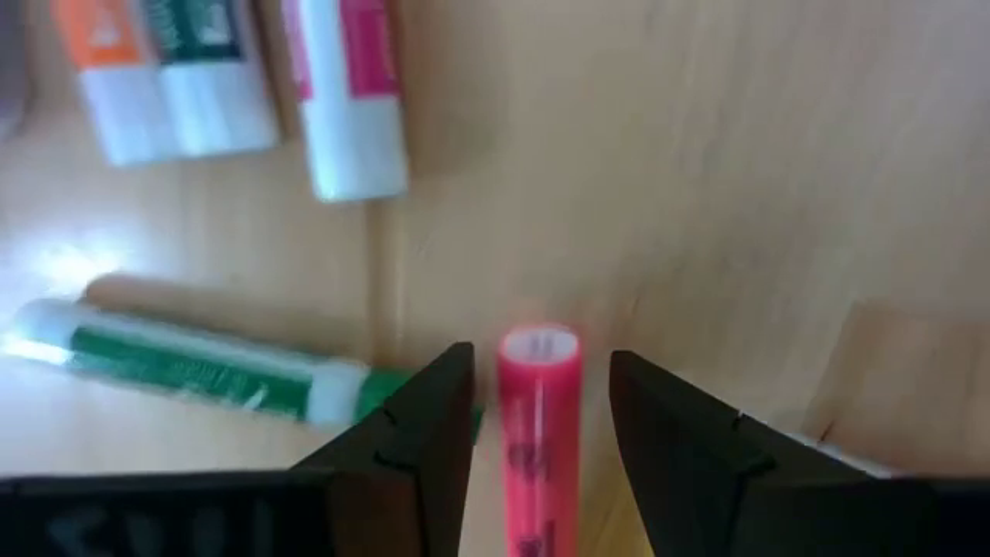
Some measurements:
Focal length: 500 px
Let me know the depth of the pink marker at pixel (539,426). Tell me briefly.
Answer:
It's about 10.8 cm away.
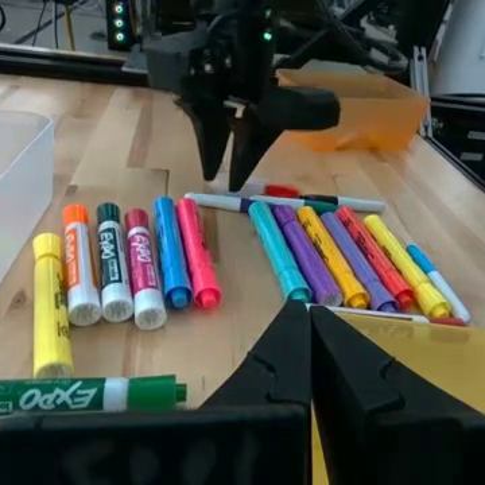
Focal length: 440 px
Let me know the depth of the thin white marker at pixel (290,202). Tell me briefly.
Answer:
It's about 40.2 cm away.
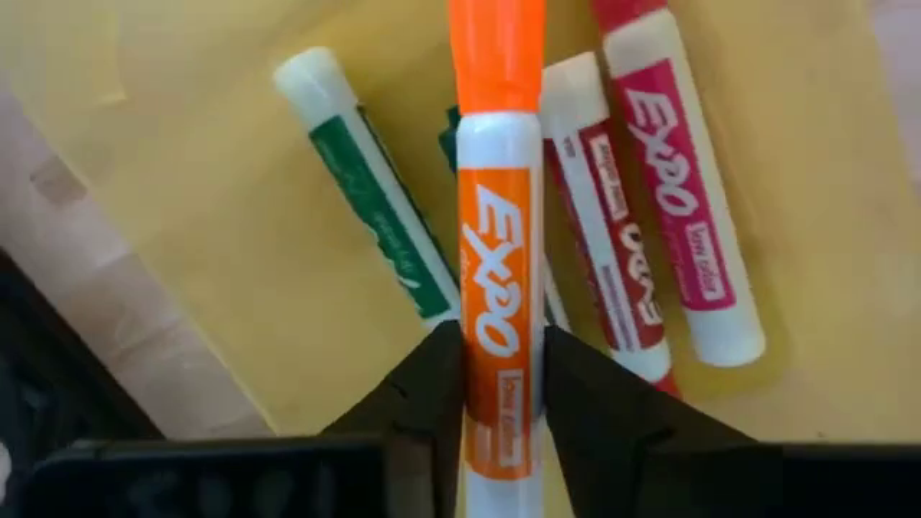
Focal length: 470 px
Let me know the depth of the green marker at pixel (367,203). Tell me briefly.
Answer:
It's about 12.7 cm away.
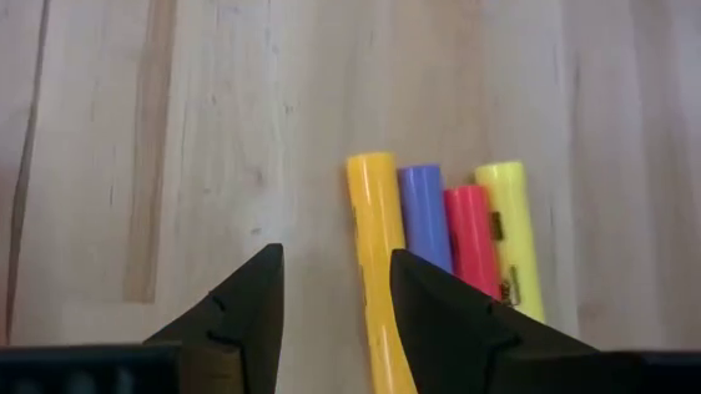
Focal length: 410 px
Let me know the depth of the orange marker at pixel (374,253). Tell me briefly.
Answer:
It's about 14.5 cm away.
